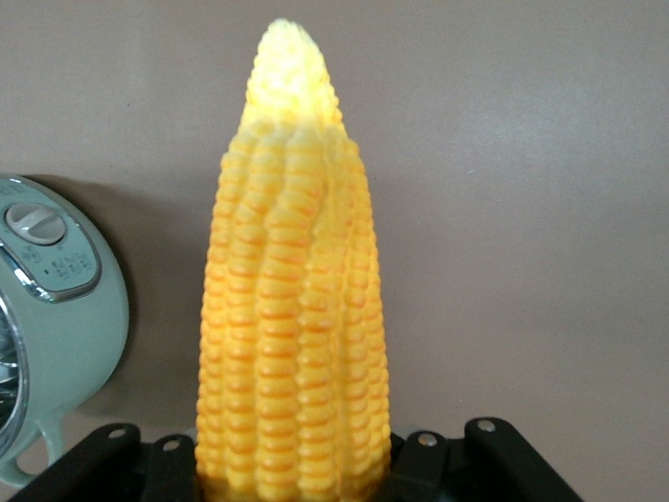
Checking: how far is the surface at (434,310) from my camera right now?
0.37 metres
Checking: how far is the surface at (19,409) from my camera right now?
0.29 metres
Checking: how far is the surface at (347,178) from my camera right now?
0.10 metres
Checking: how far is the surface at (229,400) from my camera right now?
0.09 metres
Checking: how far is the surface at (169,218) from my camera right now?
0.38 metres
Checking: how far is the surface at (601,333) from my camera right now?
0.35 metres
